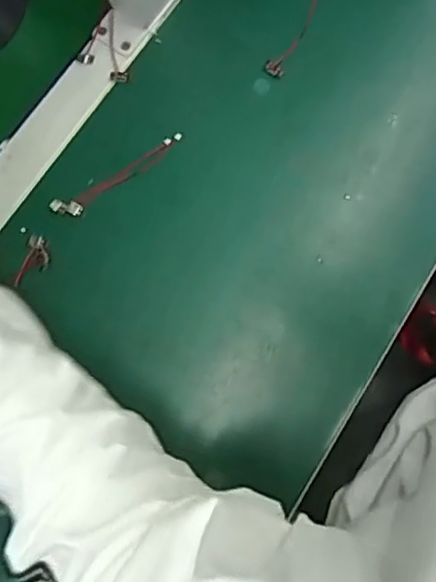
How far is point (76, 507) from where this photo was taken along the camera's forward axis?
1.114ft

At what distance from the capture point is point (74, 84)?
466 millimetres

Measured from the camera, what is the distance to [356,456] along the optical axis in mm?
560

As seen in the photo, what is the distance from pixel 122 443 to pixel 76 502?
0.132 ft

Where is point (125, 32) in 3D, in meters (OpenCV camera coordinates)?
(-0.078, -0.221, 0.453)

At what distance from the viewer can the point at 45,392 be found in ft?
1.221

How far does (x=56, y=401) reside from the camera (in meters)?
0.372

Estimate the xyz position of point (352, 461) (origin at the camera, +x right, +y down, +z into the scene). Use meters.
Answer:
(0.130, 0.151, 0.559)

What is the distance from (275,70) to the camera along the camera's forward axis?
1.440 feet

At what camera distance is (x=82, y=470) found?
1.135ft

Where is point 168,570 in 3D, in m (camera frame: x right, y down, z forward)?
(-0.020, 0.122, 0.295)

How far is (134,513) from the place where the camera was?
33.7 centimetres

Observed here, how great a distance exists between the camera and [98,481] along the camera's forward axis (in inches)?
13.62
